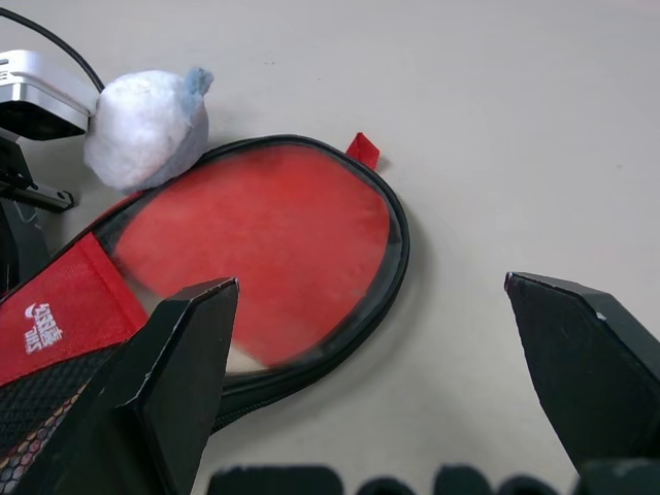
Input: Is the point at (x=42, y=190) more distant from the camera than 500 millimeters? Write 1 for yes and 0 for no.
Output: 0
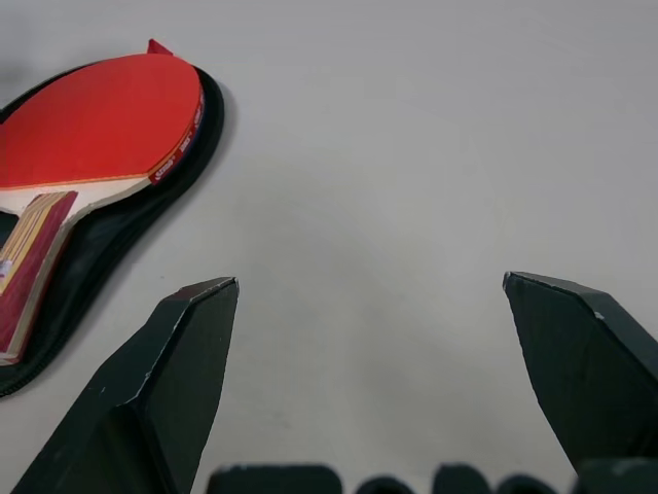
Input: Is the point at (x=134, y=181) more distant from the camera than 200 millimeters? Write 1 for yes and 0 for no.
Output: 1
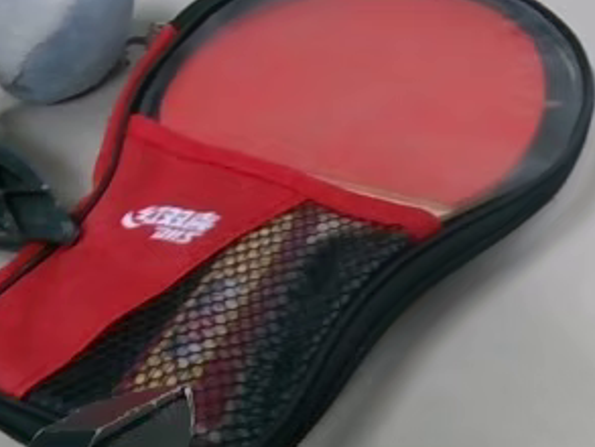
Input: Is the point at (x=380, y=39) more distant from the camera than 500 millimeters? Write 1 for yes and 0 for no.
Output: 0
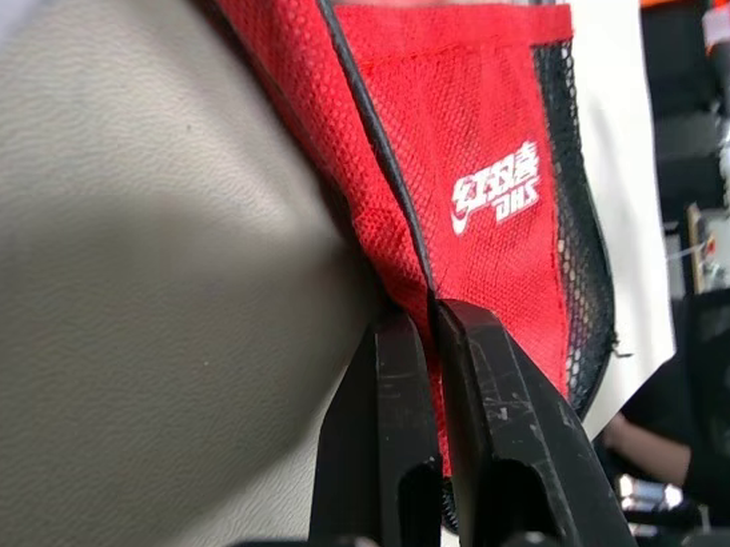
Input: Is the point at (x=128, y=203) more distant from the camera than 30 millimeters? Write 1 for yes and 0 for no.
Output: 1
